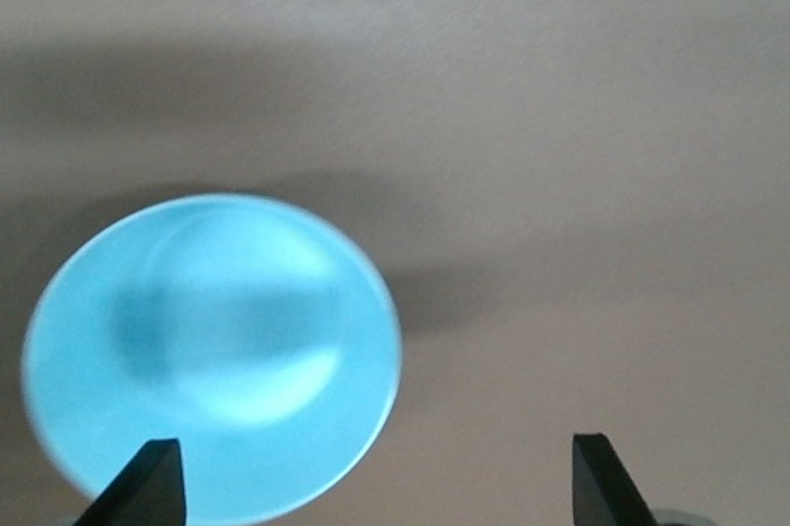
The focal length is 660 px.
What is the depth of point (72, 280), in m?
0.217
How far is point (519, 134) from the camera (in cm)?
26.7
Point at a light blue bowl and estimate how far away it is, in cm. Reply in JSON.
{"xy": [226, 325], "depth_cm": 25.8}
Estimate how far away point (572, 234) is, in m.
0.281
